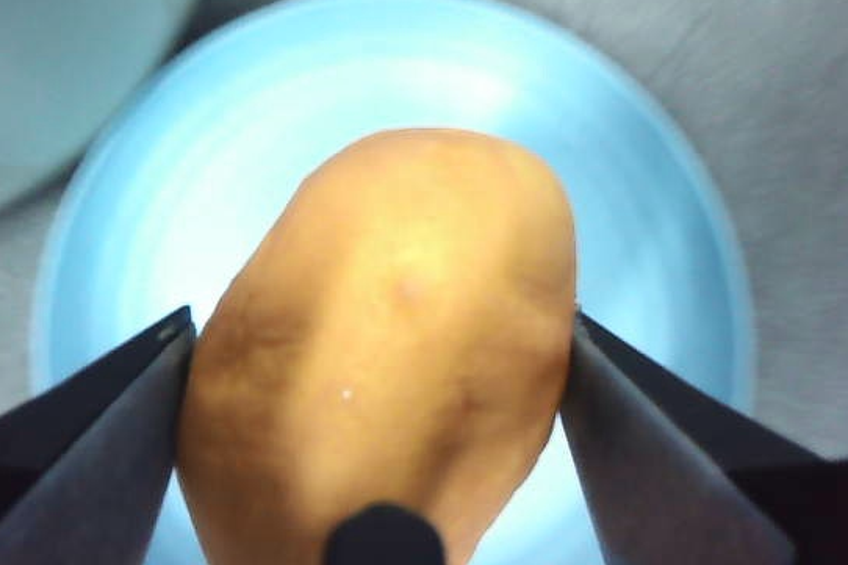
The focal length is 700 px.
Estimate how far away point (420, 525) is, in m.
0.069
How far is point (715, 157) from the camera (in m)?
0.226
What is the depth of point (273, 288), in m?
0.099
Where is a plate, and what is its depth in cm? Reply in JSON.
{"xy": [642, 207], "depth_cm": 21.5}
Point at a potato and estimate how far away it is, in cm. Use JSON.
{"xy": [384, 356], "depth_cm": 8.9}
